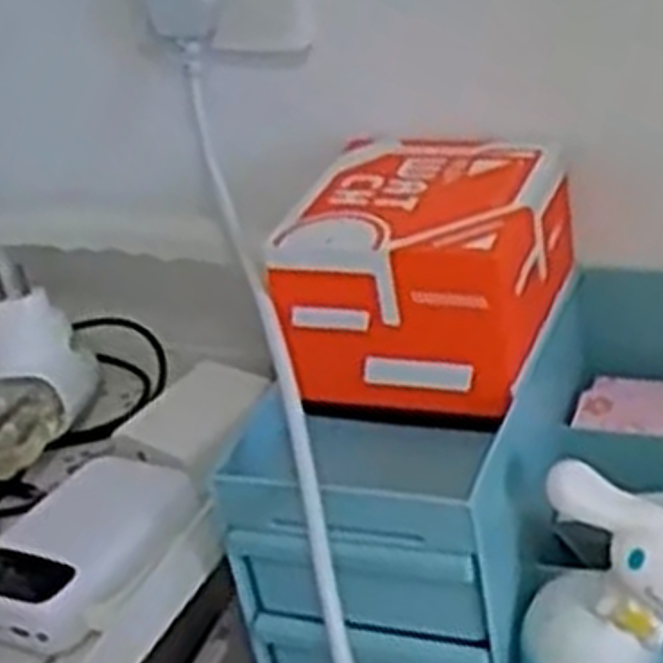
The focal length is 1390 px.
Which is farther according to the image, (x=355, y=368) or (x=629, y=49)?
(x=629, y=49)

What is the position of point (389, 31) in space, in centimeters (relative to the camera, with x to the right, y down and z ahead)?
(2.6, -13.2, 60.8)

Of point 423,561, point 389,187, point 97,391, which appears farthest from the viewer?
point 97,391

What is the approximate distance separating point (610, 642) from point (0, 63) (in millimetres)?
473

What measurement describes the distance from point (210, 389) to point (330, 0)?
201mm

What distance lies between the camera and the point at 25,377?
26.80 inches

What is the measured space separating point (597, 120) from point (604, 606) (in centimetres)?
23.1

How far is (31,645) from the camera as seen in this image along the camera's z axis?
0.562 m

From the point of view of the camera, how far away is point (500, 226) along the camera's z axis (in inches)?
21.31

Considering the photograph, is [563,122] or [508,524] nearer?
[508,524]

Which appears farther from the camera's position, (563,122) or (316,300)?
(563,122)

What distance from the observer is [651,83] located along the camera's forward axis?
64.2cm

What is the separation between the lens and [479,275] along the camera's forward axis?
0.533 m

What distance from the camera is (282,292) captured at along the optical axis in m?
0.569

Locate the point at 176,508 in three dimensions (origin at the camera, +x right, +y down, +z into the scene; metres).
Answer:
(-0.064, 0.073, 0.590)

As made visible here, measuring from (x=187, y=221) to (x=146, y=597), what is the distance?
190 millimetres

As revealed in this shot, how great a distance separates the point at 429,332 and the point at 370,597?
0.347ft

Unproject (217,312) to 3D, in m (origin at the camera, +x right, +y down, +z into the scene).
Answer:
(-0.062, -0.011, 0.774)

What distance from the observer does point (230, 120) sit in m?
0.620

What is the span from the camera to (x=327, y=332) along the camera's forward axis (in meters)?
0.571

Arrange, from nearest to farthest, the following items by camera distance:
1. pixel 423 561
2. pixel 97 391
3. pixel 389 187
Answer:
pixel 423 561
pixel 389 187
pixel 97 391

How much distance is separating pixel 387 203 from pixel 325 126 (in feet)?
0.216

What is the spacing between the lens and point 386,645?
0.544m
